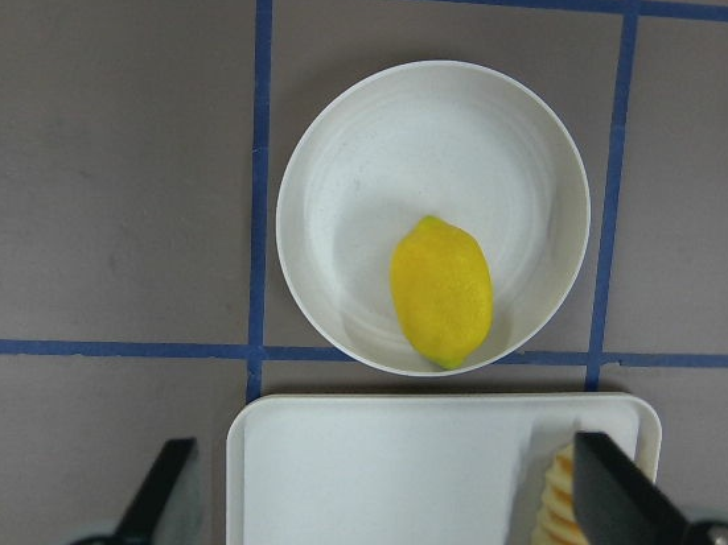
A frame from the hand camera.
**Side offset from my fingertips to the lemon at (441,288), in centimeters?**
4.8cm to the right

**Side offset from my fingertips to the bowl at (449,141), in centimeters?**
6.0cm to the right

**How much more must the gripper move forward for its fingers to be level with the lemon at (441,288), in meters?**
0.196m

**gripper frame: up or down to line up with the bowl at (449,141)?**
up

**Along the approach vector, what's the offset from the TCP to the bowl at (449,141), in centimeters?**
24.7cm

